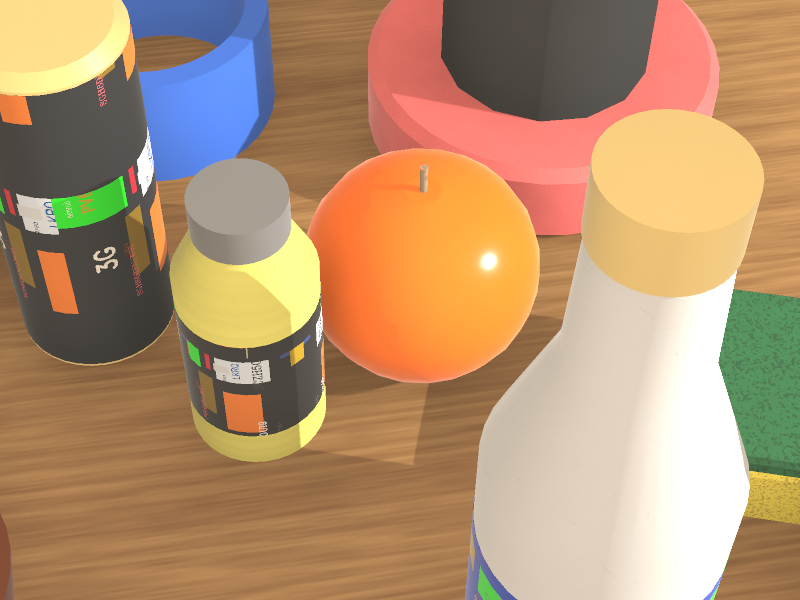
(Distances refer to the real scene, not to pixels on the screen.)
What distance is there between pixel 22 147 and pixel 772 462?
243 mm

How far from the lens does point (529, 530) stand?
1.046ft

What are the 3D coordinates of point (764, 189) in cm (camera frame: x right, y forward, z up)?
(14.0, 57.9, 4.2)

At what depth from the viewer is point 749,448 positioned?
0.464 m

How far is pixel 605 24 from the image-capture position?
520mm

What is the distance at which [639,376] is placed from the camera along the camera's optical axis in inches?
11.21

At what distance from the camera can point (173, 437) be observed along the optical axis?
50.4 centimetres

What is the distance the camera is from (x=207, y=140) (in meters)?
0.571

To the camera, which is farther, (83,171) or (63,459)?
(63,459)

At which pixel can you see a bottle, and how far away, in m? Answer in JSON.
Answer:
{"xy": [628, 386], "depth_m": 0.287}

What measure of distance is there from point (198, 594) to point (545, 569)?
17.6 centimetres

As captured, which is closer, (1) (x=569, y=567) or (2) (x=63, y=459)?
(1) (x=569, y=567)

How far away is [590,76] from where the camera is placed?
0.537m

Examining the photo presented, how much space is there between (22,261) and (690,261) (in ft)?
0.920

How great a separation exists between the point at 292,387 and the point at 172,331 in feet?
0.252

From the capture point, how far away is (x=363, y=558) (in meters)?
0.476

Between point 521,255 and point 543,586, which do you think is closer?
point 543,586

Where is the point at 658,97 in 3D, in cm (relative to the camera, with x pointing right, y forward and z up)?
(9.6, 56.0, 7.5)
